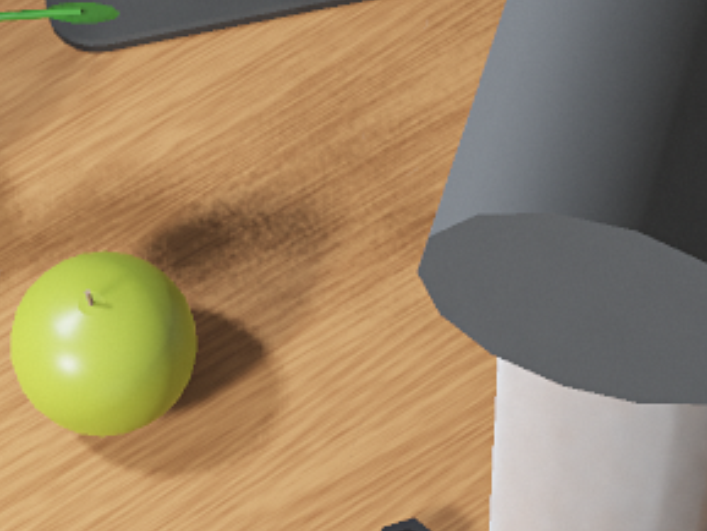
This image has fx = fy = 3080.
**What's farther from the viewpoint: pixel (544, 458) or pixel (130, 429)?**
pixel (130, 429)

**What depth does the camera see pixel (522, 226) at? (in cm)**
64.8 cm

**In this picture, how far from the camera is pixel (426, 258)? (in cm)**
67.3 cm

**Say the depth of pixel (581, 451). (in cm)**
77.0 cm

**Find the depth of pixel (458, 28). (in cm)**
147.0 cm

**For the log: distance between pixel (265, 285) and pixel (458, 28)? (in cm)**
16.3 cm

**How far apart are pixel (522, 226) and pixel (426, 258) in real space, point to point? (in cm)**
3.3 cm

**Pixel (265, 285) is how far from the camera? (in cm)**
141.1 cm

